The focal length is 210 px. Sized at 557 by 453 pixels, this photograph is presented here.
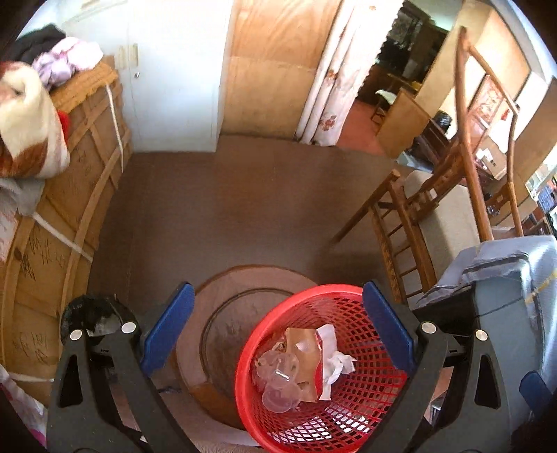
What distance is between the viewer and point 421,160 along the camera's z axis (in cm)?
149.9

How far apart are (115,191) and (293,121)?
1201 millimetres

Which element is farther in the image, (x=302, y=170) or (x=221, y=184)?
(x=302, y=170)

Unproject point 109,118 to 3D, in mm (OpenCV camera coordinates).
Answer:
(-706, -436, 602)

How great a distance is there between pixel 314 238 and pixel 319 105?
0.902 m

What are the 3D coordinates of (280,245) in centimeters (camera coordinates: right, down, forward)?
(0.6, 9.5, 88.9)

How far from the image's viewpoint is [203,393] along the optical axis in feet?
0.842

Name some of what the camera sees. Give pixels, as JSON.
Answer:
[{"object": "red mesh basket", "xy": [352, 296]}]

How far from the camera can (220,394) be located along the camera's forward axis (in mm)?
263

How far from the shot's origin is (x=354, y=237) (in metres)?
1.002

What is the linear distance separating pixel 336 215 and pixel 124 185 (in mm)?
1079

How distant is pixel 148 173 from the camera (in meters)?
0.910

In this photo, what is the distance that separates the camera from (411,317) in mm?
75

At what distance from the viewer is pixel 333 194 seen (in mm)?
1138

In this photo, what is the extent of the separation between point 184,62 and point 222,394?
3.438ft

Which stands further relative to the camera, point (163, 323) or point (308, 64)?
point (308, 64)

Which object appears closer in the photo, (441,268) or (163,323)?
(163,323)

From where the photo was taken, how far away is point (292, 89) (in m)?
1.173
